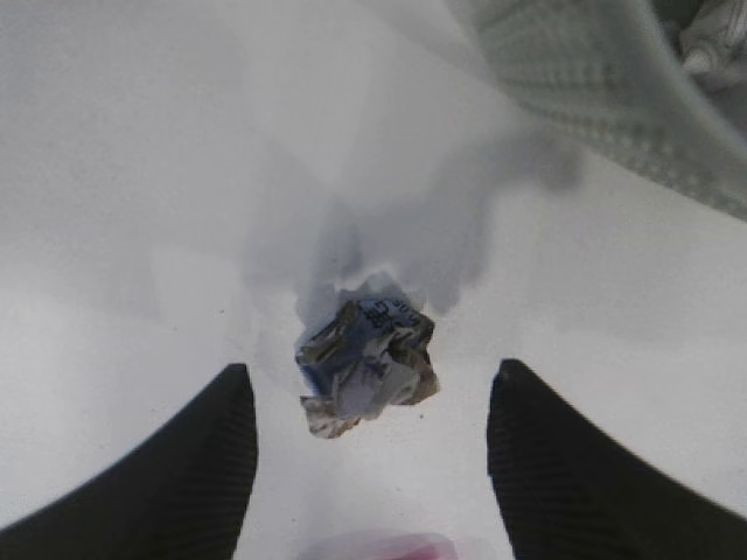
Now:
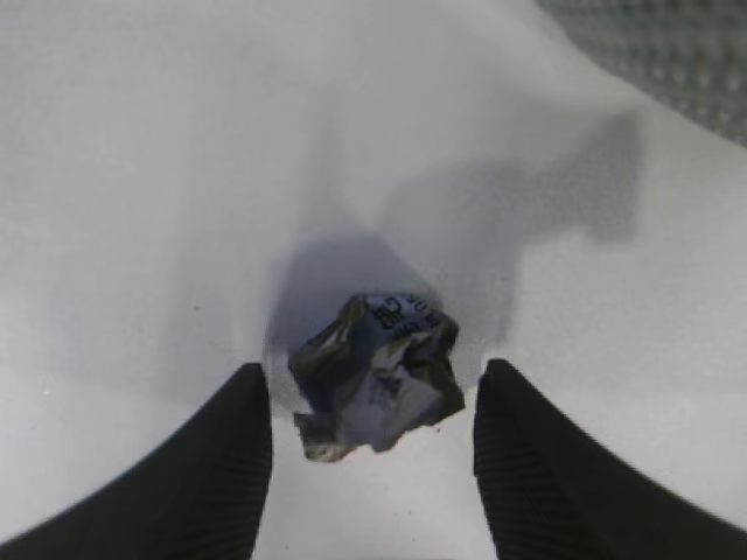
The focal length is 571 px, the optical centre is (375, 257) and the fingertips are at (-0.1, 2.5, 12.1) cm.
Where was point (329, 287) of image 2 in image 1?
[329, 294]
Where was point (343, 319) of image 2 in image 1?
[340, 318]
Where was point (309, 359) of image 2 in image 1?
[312, 352]
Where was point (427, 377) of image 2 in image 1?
[408, 362]
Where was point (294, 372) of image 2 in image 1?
[300, 363]
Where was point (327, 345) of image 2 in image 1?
[327, 340]
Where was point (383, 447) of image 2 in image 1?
[372, 416]
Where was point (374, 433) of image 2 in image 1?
[365, 408]
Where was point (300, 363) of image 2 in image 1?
[305, 355]
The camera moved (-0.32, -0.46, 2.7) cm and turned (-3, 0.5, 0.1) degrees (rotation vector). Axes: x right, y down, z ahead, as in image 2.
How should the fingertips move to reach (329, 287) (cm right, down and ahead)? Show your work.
Same point in image 1: (329, 294)
Lens distortion: small
Without the rotation = (329, 294) rotated by (3, -0.5, -0.1) degrees = (324, 264)
Parallax in y = 264 - 287 = -23 px
Pixels from centre = 264 - 257 = 7 px
Depth = (focal length * move down - pixels from centre * move ahead) / parallax = (571 * (-0.46) - 7 * 2.7) / (-23) = (-262.66 - 18.9) / (-23) = -281.56 / (-23) = 12.2 cm
Right of the camera = (x - centre x) * depth / focal length = (329 - 375) * 12.2 / 571 = -1.0 cm
Down from the camera = (y - centre y) * depth / focal length = (287 - 257) * 12.2 / 571 = 0.6 cm
From the fingertips = (right, down, depth) - fingertips = (-1.0, 0.6, 12.2) - (-0.1, 2.5, 12.1) = (-0.9, -1.9, 0.1) cm
Would the fingertips close on that exact spot? maybe
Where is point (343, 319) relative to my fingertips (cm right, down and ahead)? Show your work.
Same point in image 1: (340, 318)
Lens distortion: small
Without the rotation = (340, 318) rotated by (3, -0.5, -0.1) degrees = (335, 288)
Parallax in y = 288 - 319 = -31 px
Pixels from centre = 288 - 257 = 31 px
Depth = (focal length * move down - pixels from centre * move ahead) / parallax = (571 * (-0.46) - 31 * 2.7) / (-31) = (-262.66 - 83.7) / (-31) = -346.36 / (-31) = 11.2 cm
Right of the camera = (x - centre x) * depth / focal length = (343 - 375) * 11.2 / 571 = -0.6 cm
Down from the camera = (y - centre y) * depth / focal length = (319 - 257) * 11.2 / 571 = 1.2 cm
From the fingertips = (right, down, depth) - fingertips = (-0.6, 1.2, 11.2) - (-0.1, 2.5, 12.1) = (-0.5, -1.3, -0.9) cm
Would the fingertips close on that exact spot? maybe
